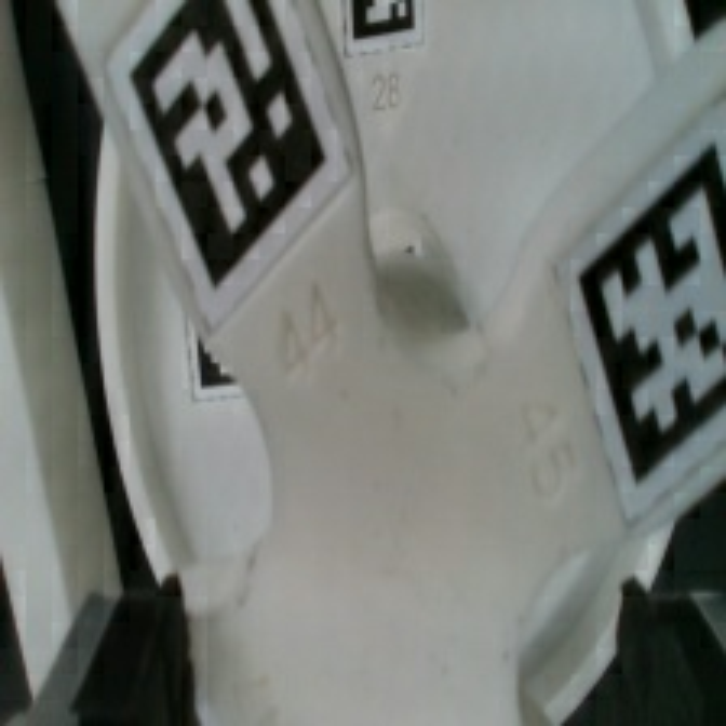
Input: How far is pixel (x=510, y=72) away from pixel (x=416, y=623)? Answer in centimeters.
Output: 12.4 centimeters
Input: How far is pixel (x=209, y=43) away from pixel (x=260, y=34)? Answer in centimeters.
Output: 0.7 centimeters
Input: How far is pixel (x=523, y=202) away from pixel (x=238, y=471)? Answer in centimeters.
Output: 11.6 centimeters
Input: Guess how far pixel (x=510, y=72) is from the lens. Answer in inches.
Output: 6.6 inches
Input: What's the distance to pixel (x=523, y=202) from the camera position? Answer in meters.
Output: 0.174 meters
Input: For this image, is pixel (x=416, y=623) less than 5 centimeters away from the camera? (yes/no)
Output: No
